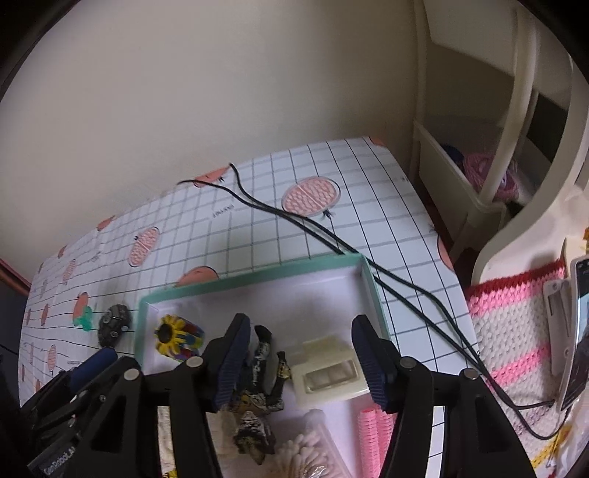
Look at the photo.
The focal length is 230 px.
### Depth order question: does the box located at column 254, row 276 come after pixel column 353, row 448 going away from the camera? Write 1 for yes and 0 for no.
1

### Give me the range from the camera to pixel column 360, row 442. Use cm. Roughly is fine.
12 cm

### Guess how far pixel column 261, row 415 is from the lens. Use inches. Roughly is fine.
5 in

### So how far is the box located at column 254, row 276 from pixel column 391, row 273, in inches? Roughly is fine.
5 in

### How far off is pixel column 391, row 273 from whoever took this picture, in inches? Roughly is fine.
8 in

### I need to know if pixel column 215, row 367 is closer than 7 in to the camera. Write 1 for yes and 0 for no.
1

